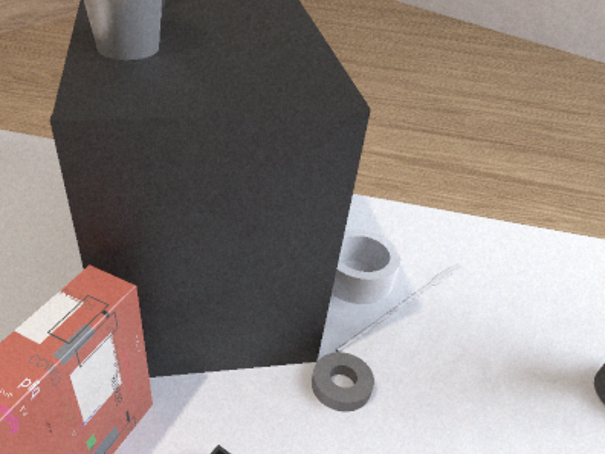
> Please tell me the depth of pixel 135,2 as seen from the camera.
Approximately 464 mm
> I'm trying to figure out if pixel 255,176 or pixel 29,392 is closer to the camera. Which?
Pixel 29,392
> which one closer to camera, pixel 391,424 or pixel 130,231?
Pixel 130,231
